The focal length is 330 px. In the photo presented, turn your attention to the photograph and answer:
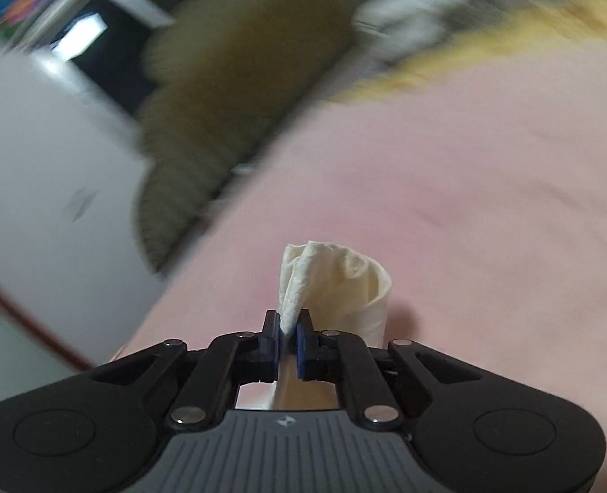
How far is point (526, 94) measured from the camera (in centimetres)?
20.8

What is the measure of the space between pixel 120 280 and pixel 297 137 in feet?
4.078

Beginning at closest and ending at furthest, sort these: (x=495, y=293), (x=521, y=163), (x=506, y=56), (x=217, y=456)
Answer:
(x=217, y=456)
(x=495, y=293)
(x=521, y=163)
(x=506, y=56)

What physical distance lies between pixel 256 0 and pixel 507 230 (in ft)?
5.187

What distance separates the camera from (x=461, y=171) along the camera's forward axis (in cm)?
22.6

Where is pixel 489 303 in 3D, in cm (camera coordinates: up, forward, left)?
(-3.0, 14.9, -9.7)

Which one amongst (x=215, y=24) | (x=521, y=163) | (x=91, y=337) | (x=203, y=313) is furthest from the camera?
(x=91, y=337)

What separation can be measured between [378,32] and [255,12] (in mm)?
879

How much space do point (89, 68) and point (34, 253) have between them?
0.985 metres

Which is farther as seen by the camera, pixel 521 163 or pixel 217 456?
pixel 521 163

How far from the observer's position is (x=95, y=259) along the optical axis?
54.56 inches

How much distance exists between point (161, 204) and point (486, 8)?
54.97 inches

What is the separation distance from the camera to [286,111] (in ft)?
4.605

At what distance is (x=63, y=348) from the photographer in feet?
4.634

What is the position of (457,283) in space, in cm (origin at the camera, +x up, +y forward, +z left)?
(-2.1, 17.4, -8.9)

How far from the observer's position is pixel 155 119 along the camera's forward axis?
1258 mm

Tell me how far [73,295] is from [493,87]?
183.7cm

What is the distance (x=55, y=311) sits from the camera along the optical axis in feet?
4.491

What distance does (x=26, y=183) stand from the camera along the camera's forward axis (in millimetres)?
1188

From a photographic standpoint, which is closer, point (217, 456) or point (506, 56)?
point (217, 456)

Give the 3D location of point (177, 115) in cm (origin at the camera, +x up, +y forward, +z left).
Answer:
(57.5, 127.9, 55.1)

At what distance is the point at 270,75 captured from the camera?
1.334m
